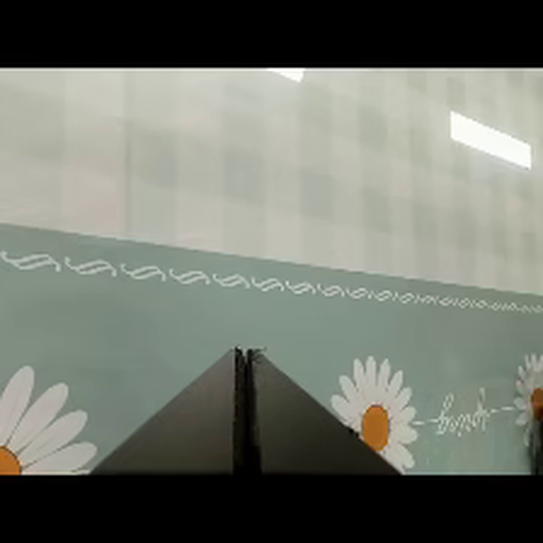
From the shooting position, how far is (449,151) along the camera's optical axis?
0.619 m

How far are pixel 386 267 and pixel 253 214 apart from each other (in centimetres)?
16.2

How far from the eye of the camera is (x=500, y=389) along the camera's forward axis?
64.0 centimetres

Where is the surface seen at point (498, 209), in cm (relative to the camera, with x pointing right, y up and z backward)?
(28.6, 8.3, -67.8)

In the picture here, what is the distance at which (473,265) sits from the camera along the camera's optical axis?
2.067ft

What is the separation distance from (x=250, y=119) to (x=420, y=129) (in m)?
0.232

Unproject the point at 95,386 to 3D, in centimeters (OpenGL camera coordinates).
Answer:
(-8.9, -6.0, -32.9)

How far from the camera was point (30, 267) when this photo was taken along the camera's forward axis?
313 mm

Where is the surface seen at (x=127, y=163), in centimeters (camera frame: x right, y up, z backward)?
(-7.8, 7.3, -36.0)

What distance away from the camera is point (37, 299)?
31.3cm

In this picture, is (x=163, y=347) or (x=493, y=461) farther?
(x=493, y=461)

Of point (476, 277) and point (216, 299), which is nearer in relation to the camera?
point (216, 299)

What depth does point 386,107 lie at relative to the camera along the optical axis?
1.809ft

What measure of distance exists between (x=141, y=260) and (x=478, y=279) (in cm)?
41.6

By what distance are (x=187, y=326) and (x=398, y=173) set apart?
0.286 meters

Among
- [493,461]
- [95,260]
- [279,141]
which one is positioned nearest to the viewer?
[95,260]

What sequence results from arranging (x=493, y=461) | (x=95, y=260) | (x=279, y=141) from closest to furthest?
(x=95, y=260), (x=279, y=141), (x=493, y=461)

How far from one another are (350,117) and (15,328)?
0.341 meters

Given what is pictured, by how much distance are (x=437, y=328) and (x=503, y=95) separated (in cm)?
33.8

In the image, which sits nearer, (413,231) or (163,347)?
(163,347)

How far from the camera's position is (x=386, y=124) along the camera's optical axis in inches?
21.59

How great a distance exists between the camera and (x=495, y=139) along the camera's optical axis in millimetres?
693

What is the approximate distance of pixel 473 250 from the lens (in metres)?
0.633
